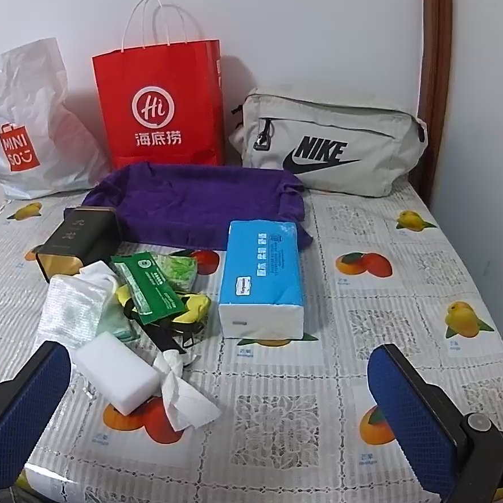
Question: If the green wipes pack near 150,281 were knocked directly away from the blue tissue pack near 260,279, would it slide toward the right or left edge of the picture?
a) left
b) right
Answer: a)

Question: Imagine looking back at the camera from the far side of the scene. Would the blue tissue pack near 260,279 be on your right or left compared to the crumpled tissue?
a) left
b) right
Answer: a)

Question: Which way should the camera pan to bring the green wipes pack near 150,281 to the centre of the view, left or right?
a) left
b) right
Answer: a)

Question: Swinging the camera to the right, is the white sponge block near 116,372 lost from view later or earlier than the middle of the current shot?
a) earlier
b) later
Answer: a)

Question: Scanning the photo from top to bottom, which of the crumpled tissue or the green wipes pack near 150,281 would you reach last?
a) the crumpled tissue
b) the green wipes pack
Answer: a)

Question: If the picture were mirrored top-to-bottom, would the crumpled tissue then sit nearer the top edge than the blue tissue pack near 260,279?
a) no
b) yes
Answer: b)

